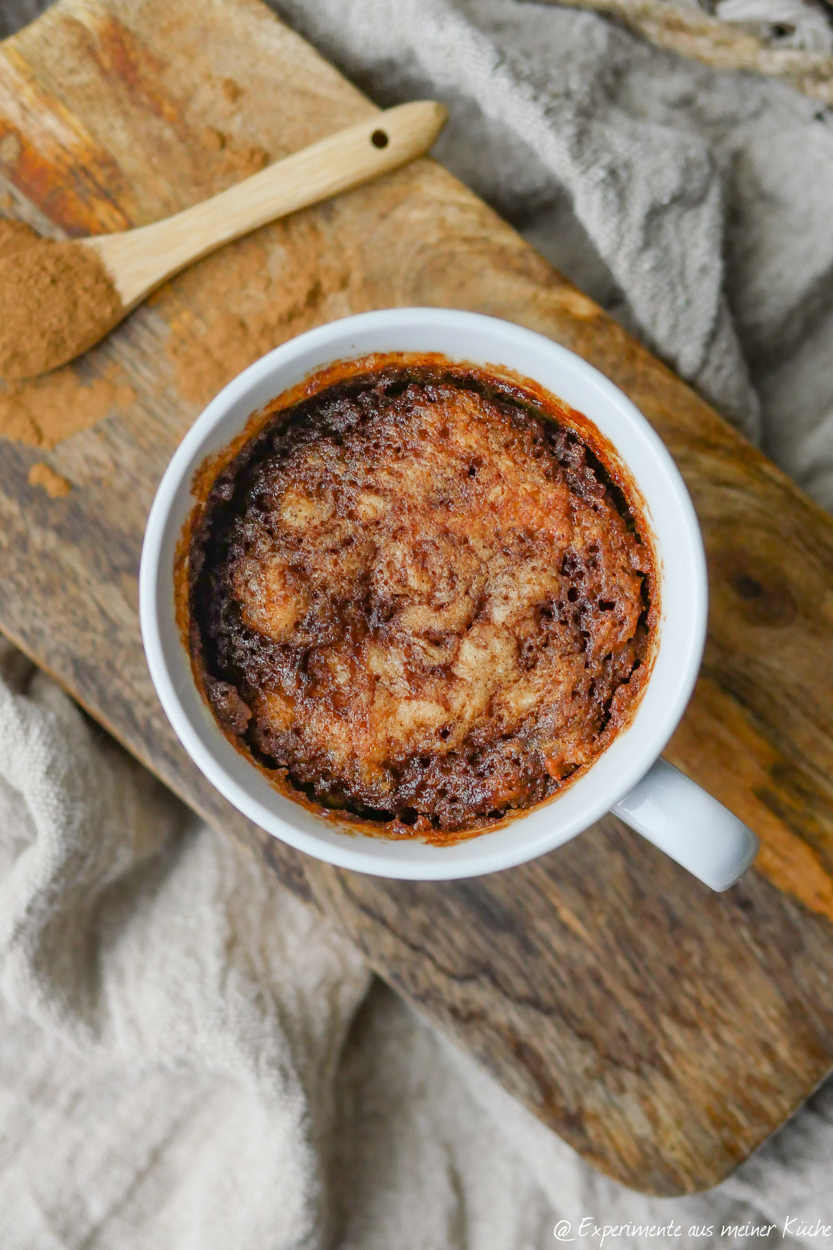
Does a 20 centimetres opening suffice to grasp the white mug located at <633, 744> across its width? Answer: yes
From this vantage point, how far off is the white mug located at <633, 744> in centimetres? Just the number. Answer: 21.3
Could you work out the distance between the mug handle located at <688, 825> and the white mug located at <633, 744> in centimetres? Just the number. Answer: 1.5
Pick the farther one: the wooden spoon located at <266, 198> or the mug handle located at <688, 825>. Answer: wooden spoon
